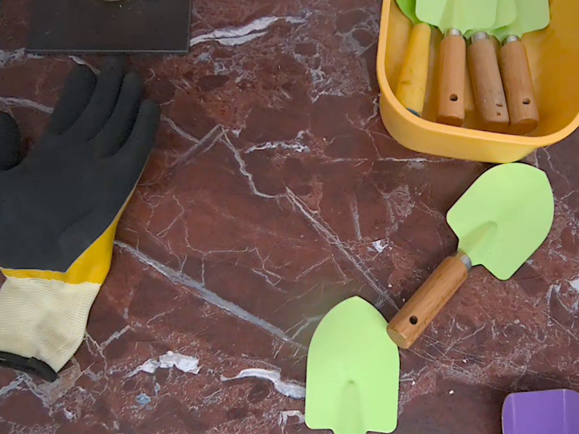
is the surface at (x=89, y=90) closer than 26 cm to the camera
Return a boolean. false
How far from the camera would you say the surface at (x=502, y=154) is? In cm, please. 34.6 cm
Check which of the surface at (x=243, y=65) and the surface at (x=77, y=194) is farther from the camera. the surface at (x=243, y=65)
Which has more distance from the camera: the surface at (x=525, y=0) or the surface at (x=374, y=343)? the surface at (x=525, y=0)
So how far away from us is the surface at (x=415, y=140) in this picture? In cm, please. 35.0 cm
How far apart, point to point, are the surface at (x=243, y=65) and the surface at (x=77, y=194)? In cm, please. 17.7 cm
